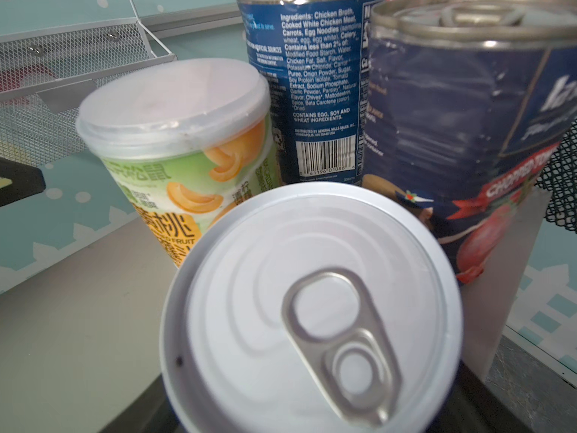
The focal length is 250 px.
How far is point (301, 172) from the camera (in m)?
0.168
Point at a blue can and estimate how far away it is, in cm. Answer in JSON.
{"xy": [305, 24], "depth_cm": 11.3}
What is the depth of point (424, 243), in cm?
7.3
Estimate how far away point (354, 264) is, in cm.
6.9
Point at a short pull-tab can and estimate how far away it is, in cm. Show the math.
Location: (370, 338)
Edges: (306, 366), (385, 332)
Size in the image = √((385 − 306)² + (366 − 332)²) = 86 px
Actual size ≈ 1.8 cm
Depth = focal length × actual size ÷ size in the image = 250 × 1.8 ÷ 86 = 5.2 cm
